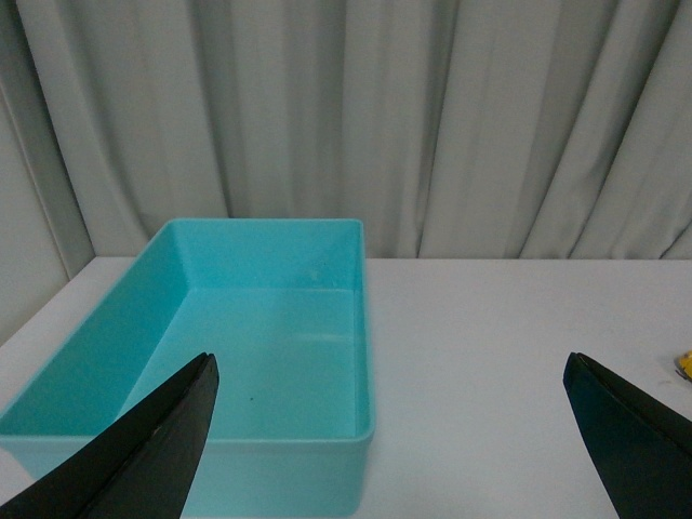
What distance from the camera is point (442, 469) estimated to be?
35.9 cm

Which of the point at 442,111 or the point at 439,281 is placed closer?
the point at 442,111

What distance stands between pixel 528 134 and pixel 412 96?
15.7 cm

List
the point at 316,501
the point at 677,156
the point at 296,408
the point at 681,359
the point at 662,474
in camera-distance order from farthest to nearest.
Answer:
the point at 677,156
the point at 681,359
the point at 296,408
the point at 316,501
the point at 662,474

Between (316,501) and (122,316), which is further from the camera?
(122,316)

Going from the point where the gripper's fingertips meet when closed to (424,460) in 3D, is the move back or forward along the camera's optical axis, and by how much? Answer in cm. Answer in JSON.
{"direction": "forward", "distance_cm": 26.5}

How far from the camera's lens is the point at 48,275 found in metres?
0.56

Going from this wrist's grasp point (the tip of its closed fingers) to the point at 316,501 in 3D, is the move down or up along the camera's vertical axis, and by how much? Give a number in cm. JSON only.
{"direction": "down", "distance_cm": 14.7}

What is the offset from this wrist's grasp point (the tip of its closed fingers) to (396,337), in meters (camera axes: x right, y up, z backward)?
(0.051, -0.064, -0.411)

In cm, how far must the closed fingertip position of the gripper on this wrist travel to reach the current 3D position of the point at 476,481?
30.9

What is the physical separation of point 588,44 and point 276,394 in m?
0.53

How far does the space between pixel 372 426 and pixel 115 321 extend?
0.893 feet

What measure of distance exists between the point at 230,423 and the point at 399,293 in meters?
0.30

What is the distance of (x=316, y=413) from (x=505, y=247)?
0.39 m

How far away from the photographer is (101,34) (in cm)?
49.1

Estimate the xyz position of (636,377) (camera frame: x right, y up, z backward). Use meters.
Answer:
(0.308, -0.119, -0.453)

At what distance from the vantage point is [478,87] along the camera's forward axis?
508 mm

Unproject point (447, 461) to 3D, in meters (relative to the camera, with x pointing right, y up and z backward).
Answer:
(0.086, -0.166, -0.366)

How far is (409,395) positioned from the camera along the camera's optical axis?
42.7 centimetres

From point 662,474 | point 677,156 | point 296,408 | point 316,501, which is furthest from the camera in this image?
point 677,156

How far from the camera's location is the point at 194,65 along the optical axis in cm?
49.0

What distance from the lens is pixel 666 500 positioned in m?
0.07

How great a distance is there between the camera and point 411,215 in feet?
1.96

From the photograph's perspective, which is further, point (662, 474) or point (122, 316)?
point (122, 316)

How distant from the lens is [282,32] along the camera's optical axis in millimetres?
478

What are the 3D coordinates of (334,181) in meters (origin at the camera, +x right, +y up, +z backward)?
(-0.015, 0.113, -0.575)

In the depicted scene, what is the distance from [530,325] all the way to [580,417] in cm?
48.5
